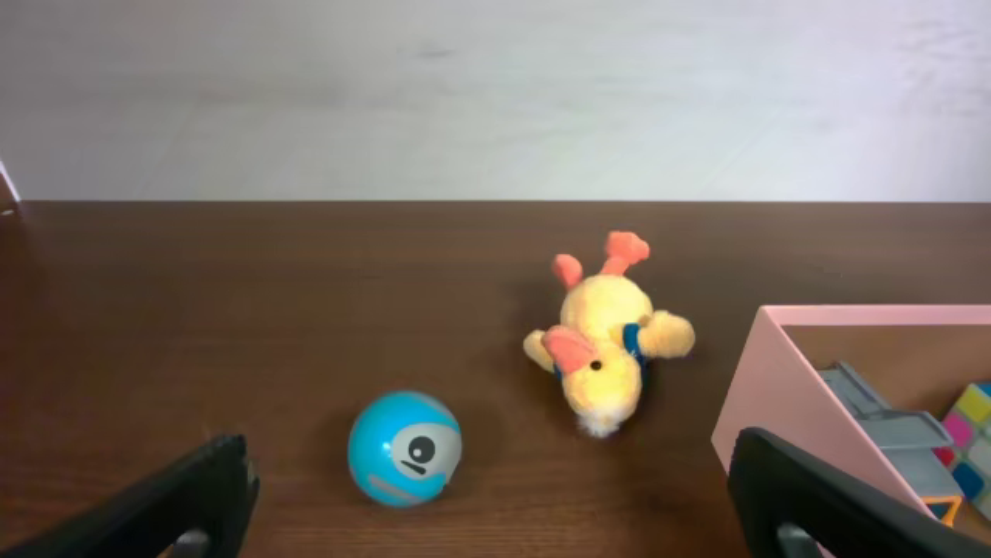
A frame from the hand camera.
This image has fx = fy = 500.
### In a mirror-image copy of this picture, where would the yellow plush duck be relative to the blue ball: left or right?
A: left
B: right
A

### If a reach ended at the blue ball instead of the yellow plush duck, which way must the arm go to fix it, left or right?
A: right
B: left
A

